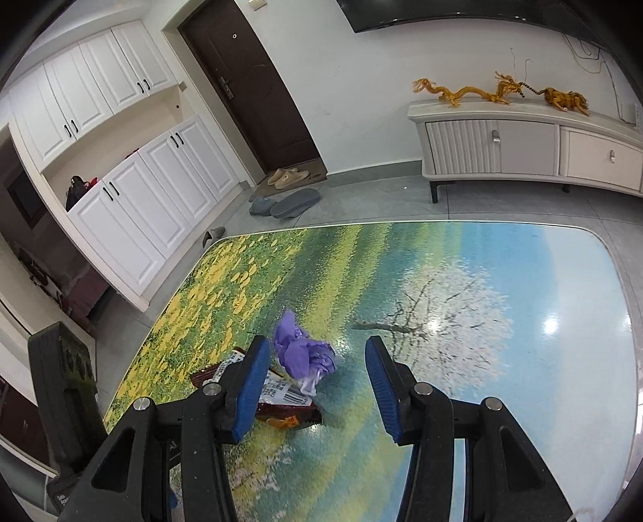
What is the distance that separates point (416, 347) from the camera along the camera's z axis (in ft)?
0.523

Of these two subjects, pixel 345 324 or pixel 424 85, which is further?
pixel 424 85

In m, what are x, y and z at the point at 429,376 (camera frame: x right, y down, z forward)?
(0.073, 0.063, 0.142)

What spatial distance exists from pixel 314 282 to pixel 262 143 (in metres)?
2.301

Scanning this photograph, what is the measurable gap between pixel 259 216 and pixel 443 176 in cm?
119.3

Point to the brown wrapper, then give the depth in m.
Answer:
(281, 398), 0.149 m

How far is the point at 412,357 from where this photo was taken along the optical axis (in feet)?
0.514

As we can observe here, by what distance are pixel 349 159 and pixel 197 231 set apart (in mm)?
1361

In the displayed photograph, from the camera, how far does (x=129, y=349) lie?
131.8cm

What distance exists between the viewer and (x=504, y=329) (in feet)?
0.439

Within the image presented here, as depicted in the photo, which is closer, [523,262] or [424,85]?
[523,262]

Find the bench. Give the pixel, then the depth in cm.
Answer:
(502, 281), 15.6 cm

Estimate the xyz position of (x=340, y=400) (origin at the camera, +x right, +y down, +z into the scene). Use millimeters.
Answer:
(16, 84, 157)

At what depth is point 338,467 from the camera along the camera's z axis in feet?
0.406

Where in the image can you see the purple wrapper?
(302,353)

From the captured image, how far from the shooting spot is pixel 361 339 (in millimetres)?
183

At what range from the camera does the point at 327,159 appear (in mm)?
1349

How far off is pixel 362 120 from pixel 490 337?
1269 mm

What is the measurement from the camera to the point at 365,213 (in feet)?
3.717

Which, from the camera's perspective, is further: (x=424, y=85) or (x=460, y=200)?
(x=460, y=200)
